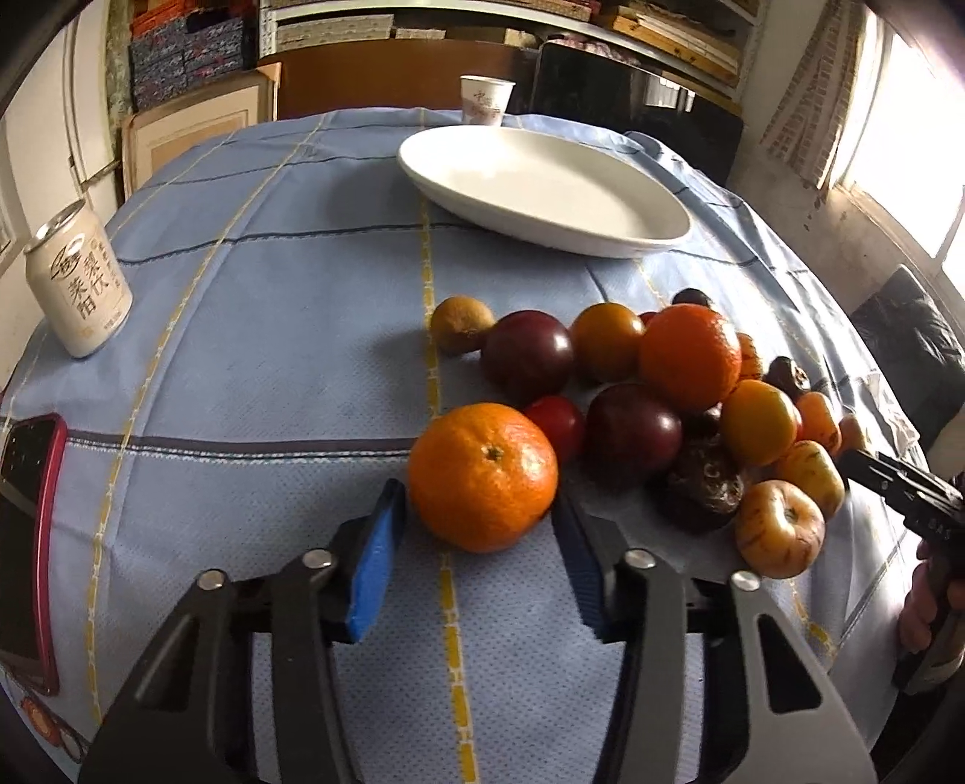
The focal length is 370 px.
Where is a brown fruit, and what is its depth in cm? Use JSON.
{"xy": [460, 322], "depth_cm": 16.0}
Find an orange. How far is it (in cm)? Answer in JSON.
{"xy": [484, 474], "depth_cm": 9.9}
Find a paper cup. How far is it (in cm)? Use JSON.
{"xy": [484, 96], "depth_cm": 37.4}
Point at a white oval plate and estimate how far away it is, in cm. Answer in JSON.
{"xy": [531, 186], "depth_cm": 30.1}
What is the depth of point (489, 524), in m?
0.100
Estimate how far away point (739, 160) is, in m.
1.103
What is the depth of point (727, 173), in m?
1.160
